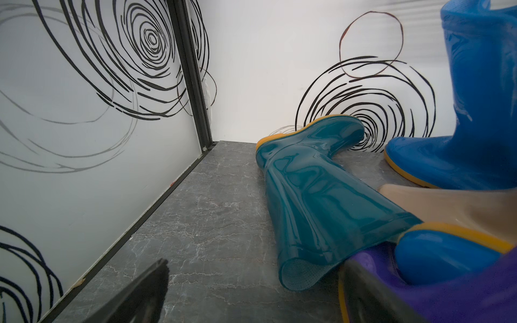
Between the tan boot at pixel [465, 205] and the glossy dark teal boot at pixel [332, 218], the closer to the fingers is the glossy dark teal boot.
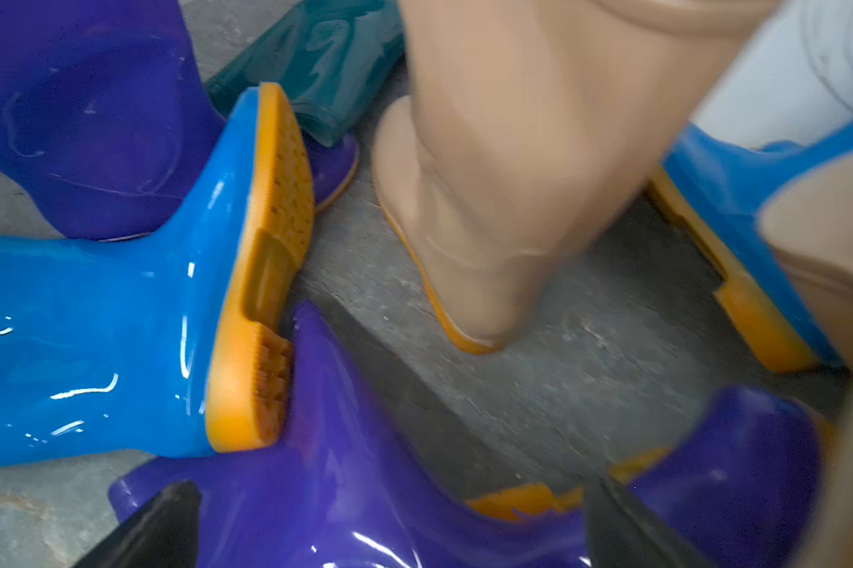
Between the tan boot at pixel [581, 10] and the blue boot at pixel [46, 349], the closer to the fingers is the tan boot.
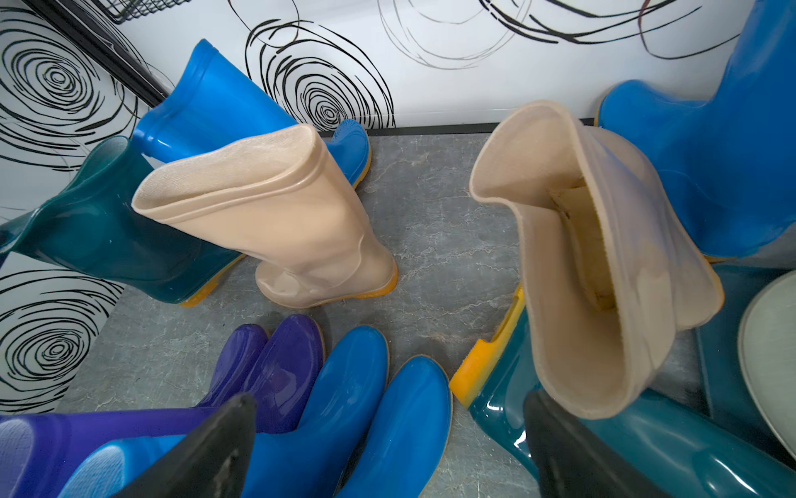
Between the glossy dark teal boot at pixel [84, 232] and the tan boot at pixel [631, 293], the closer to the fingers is the tan boot.
